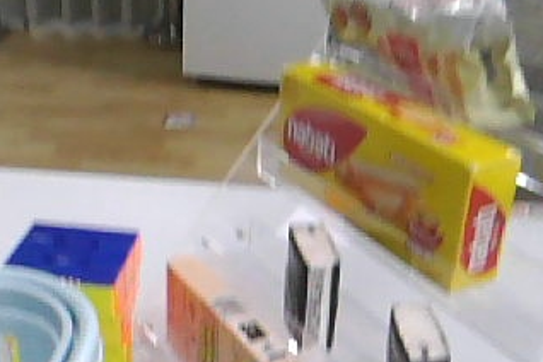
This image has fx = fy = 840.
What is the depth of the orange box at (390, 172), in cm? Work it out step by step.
Real size ≈ 8.7 cm
Endpoints: (364, 229), (422, 104)
Apparent size = √((422 - 364)² + (229 - 104)²) = 138 px
Distance from the camera = focal length · real size / apparent size = 840 · 8.7 / 138 = 53.0 cm
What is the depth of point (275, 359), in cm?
53.6
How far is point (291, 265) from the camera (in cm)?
56.0
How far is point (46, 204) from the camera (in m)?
0.895
